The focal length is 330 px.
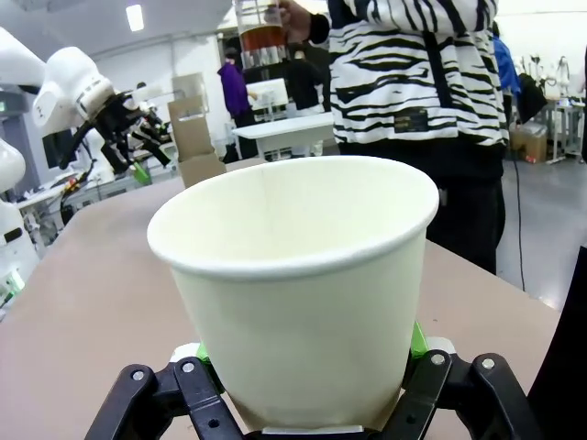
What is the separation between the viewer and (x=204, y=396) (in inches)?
3.40

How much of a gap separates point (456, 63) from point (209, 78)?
6.532 metres

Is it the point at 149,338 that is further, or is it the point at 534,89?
the point at 534,89

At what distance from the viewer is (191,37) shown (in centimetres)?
561.5

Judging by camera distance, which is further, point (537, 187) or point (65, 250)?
point (537, 187)

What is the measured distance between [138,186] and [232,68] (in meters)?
2.742

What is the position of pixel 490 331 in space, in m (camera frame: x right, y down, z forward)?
(0.159, 0.085, 0.228)

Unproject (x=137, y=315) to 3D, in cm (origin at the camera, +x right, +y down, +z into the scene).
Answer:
(-17.5, 10.0, 33.7)

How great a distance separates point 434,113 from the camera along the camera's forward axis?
0.453 m

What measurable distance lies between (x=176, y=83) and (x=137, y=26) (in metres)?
1.875

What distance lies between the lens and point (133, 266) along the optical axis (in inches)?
17.96

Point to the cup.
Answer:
[293, 276]

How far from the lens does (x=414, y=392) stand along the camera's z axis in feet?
0.272

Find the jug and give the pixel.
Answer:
(261, 26)

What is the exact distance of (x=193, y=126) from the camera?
72.0 cm

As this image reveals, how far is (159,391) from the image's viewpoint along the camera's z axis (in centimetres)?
9.2

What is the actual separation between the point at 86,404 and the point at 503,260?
7.192ft

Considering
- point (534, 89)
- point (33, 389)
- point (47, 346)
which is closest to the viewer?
point (33, 389)

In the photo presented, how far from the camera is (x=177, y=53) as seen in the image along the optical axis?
562.8 centimetres
